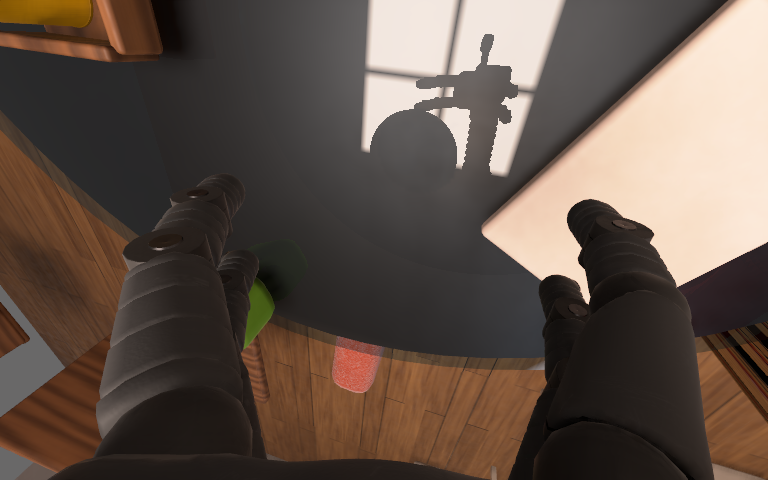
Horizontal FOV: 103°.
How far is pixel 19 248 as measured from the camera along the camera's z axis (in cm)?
226.3

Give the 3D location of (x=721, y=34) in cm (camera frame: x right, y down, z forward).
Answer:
(23.8, -14.5, 21.6)

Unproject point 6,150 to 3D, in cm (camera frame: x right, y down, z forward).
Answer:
(-212.3, -50.3, 172.8)

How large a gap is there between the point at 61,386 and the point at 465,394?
5.789ft

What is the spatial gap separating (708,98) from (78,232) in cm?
278.0

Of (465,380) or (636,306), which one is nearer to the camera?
(636,306)

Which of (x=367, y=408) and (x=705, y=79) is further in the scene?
(x=367, y=408)

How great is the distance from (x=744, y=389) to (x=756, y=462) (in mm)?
1731

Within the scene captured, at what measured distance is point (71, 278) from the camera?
89.85 inches

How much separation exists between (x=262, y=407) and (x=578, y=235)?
9.770ft

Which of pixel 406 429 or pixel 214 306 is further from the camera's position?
pixel 406 429

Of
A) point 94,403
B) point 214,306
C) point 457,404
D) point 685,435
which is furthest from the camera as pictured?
point 457,404

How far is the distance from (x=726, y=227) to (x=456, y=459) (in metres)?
2.400

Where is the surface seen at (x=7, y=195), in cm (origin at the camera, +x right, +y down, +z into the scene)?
(-239.3, -28.3, 195.3)

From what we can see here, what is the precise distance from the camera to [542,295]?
0.446 feet

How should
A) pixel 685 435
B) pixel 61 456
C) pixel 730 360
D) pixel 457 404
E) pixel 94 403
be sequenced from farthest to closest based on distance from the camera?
pixel 457 404, pixel 94 403, pixel 61 456, pixel 730 360, pixel 685 435

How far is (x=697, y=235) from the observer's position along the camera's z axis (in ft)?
0.938

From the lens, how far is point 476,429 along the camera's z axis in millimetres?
1877

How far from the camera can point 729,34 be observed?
215 millimetres

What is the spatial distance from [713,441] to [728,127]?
6.576ft

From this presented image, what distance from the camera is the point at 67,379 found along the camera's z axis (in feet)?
3.649

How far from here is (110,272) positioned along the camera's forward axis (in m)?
2.092

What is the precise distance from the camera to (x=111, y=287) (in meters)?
2.191
